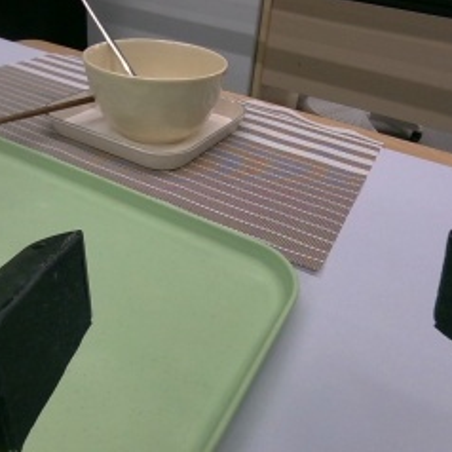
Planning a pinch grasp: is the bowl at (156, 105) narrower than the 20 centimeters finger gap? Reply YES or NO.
YES
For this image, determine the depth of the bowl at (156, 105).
About 31.9 centimeters from the camera.
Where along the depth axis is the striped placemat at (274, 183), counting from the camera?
It's about 33.4 centimeters away.
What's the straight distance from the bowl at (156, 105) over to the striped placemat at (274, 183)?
Somewhere around 11.1 centimeters.
